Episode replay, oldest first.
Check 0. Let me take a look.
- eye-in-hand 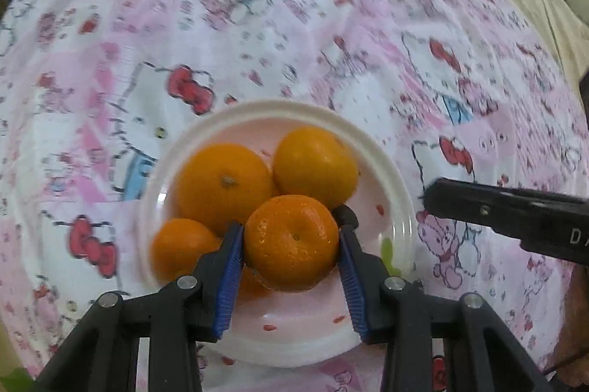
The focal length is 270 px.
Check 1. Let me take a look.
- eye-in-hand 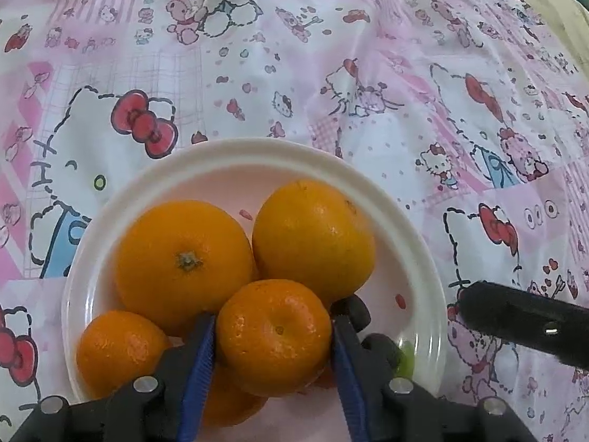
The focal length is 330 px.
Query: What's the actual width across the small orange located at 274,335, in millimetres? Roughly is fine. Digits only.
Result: 39
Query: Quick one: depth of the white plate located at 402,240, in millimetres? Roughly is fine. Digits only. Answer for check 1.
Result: 182
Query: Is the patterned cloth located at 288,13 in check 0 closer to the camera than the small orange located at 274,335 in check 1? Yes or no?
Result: No
